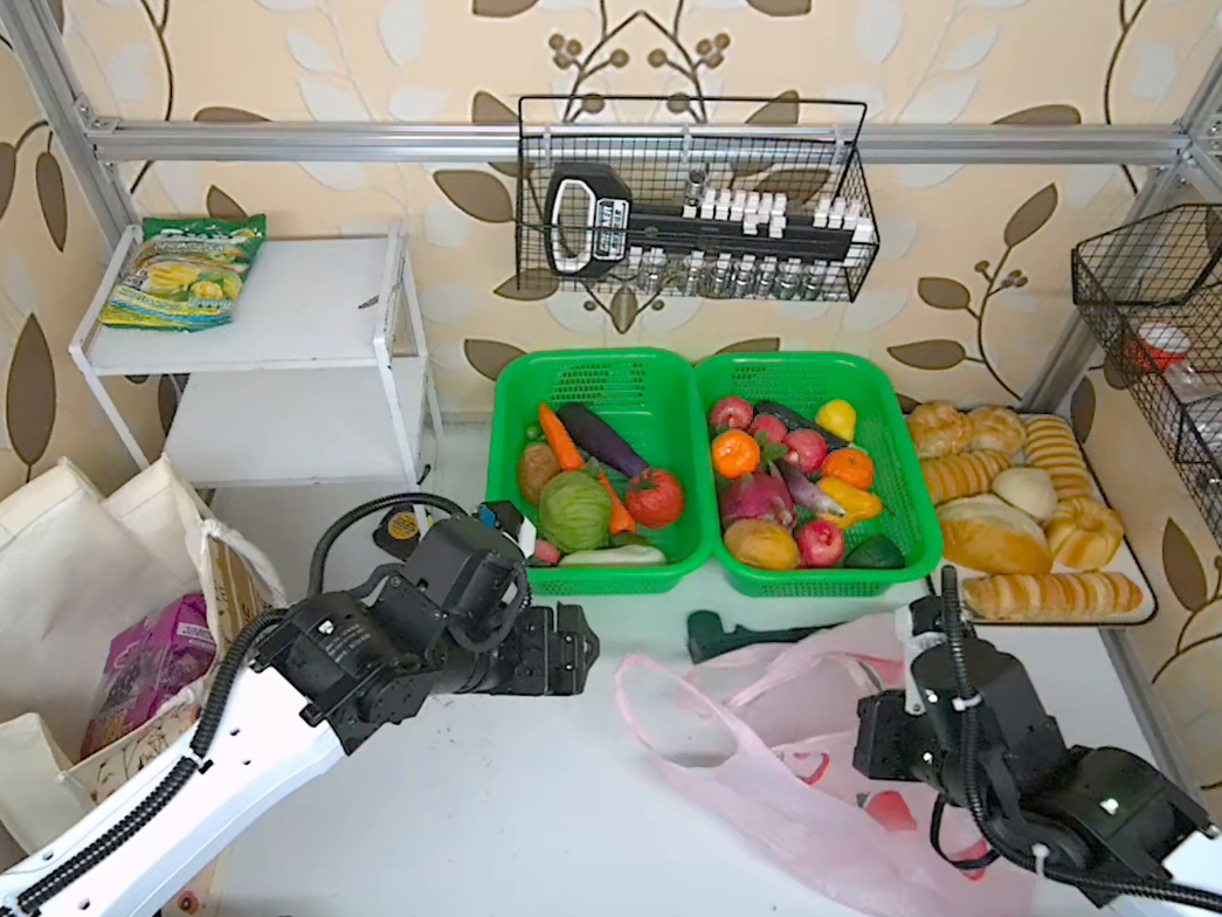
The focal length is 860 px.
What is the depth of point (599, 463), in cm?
112.5
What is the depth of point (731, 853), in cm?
84.2
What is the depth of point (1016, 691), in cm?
54.8
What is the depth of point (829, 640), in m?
0.892
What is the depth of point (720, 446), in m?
1.068
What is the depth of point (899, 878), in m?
0.768
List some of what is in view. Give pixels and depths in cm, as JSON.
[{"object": "red tomato", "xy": [653, 501], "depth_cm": 104.3}, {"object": "magenta snack bag", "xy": [139, 670], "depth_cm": 84.1}, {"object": "yellow-green snack packet", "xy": [184, 276], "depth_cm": 85.5}, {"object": "red-capped bottle", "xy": [1158, 347], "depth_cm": 82.2}, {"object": "white two-tier shelf", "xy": [319, 371], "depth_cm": 82.5}, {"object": "white-green cucumber", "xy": [627, 556], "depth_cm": 102.3}]
